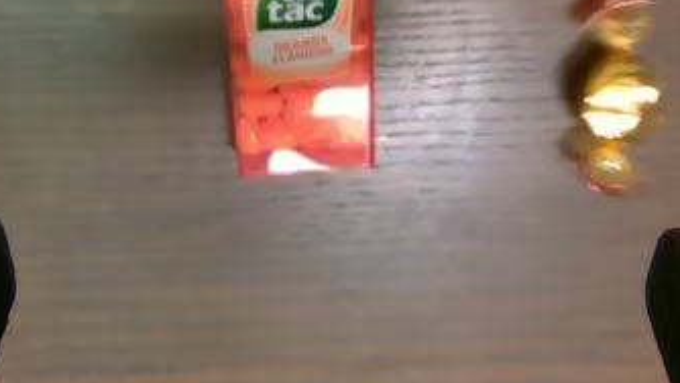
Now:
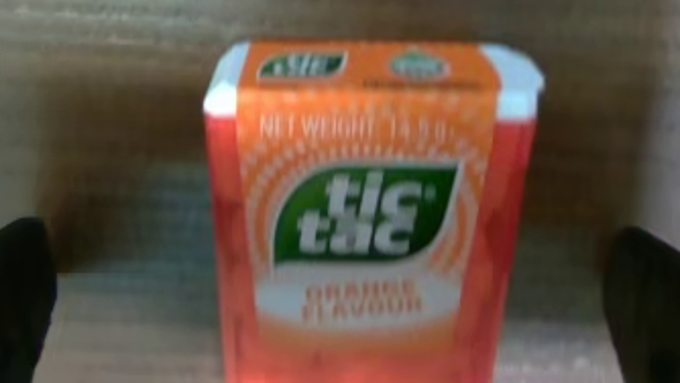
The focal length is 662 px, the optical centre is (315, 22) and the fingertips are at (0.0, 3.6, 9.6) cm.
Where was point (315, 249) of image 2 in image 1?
[277, 20]
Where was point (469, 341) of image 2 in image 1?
[358, 67]
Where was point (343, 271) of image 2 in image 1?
[291, 32]
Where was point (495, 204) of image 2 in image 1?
out of view
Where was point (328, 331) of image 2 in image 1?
[286, 68]
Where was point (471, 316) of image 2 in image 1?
[357, 53]
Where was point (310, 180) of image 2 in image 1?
out of view
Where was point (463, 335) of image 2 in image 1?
[354, 64]
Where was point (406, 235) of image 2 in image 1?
[320, 9]
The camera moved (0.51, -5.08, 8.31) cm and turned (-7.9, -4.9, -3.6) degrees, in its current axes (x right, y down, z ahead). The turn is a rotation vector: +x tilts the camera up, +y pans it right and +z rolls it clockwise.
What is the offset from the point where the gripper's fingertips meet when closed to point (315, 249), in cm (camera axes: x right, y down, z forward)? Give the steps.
Same point in image 1: (277, 20)
Lens distortion: small
Corrected for the turn = (277, 20) rotated by (7.9, 4.9, 3.6) degrees = (337, -72)
Parallax in y = -72 - 249 = -321 px
Pixels from centre = -72 - 22 = -94 px
Depth = (focal length * move down - pixels from centre * move ahead) / parallax = (662 * (-5.08) - (-94) * 8.31) / (-321) = (-3362.96 - (-781.14)) / (-321) = -2581.82 / (-321) = 8.0 cm
Right of the camera = (x - centre x) * depth / focal length = (315 - 315) * 8.0 / 662 = 0.0 cm
Down from the camera = (y - centre y) * depth / focal length = (249 - 22) * 8.0 / 662 = 2.7 cm
From the fingertips = (right, down, depth) - fingertips = (0.0, 2.7, 8.0) - (0.0, 3.6, 9.6) = (0.0, -0.9, -1.6) cm
Between the fingers? maybe
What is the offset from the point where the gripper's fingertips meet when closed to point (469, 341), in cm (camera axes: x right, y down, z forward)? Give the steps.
Same point in image 1: (358, 67)
Lens distortion: small
Corrected for the turn = (358, 67) rotated by (7.9, 4.9, 3.6) degrees = (415, -20)
Parallax in y = -20 - 341 = -361 px
Pixels from centre = -20 - 22 = -42 px
Depth = (focal length * move down - pixels from centre * move ahead) / parallax = (662 * (-5.08) - (-42) * 8.31) / (-361) = (-3362.96 - (-349.02)) / (-361) = -3013.94 / (-361) = 8.3 cm
Right of the camera = (x - centre x) * depth / focal length = (469 - 315) * 8.3 / 662 = 1.9 cm
Down from the camera = (y - centre y) * depth / focal length = (341 - 22) * 8.3 / 662 = 4.0 cm
From the fingertips = (right, down, depth) - fingertips = (1.9, 4.0, 8.3) - (0.0, 3.6, 9.6) = (1.9, 0.4, -1.3) cm
Between the fingers? maybe
